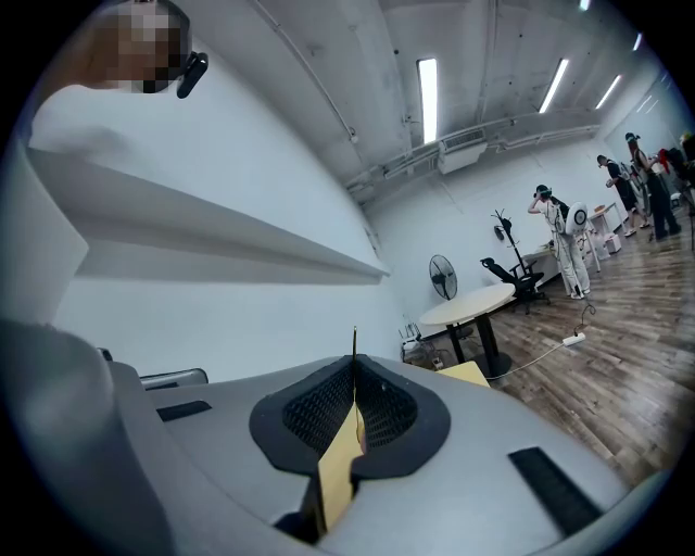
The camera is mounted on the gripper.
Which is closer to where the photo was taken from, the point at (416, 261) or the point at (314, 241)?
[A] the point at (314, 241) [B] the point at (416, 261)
A

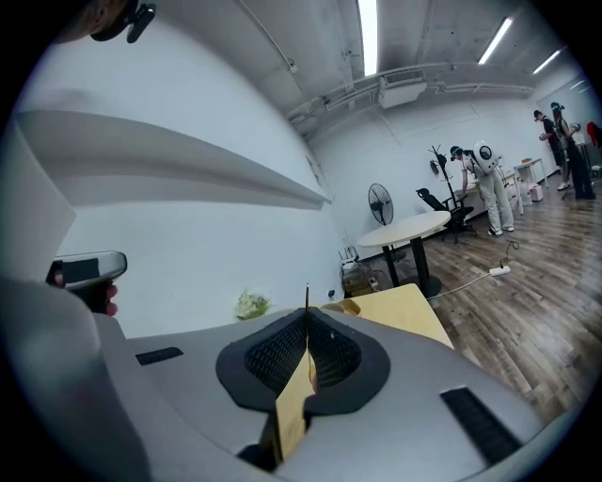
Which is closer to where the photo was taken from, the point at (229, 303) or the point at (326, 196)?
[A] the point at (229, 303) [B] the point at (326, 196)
A

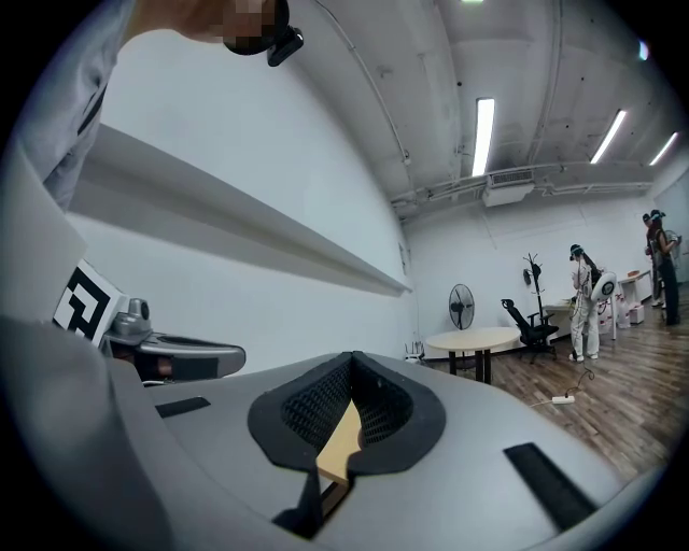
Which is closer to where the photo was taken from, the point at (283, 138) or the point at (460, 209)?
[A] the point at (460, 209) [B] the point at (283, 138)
B

